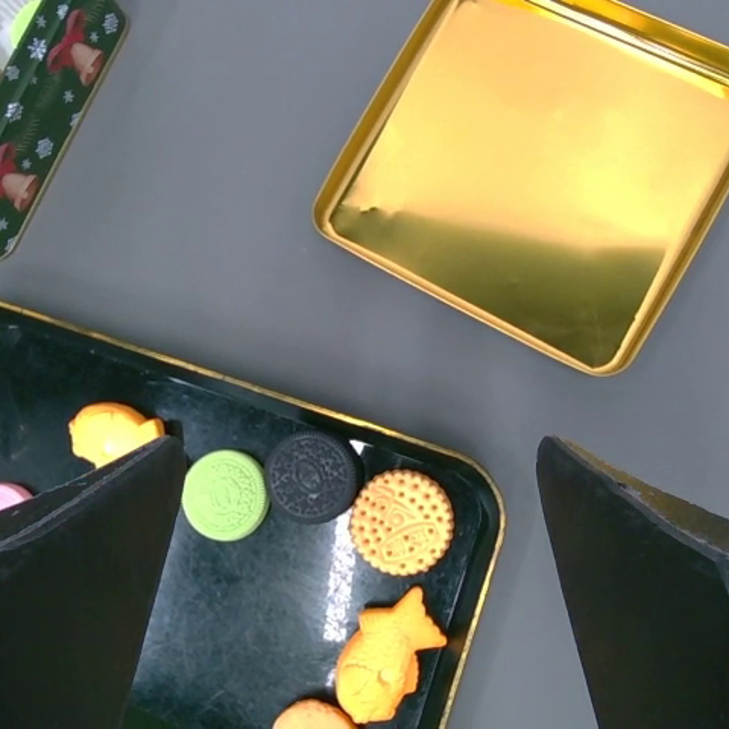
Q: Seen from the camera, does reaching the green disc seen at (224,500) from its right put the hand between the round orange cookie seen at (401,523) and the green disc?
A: yes
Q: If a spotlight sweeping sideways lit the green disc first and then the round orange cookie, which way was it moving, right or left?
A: right
